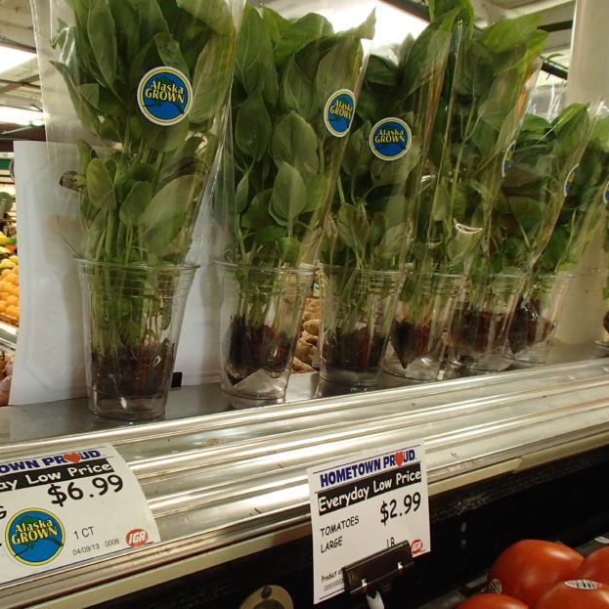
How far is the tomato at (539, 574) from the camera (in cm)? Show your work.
Edges: (489, 572), (576, 572)
Actual size ≈ 6.9 cm
Size in the image = 576 − 489 = 87 px
Focal length ≈ 660 px
Distance from the camera = focal length × actual size ÷ size in the image = 660 × 6.9 ÷ 87 = 52.3 cm
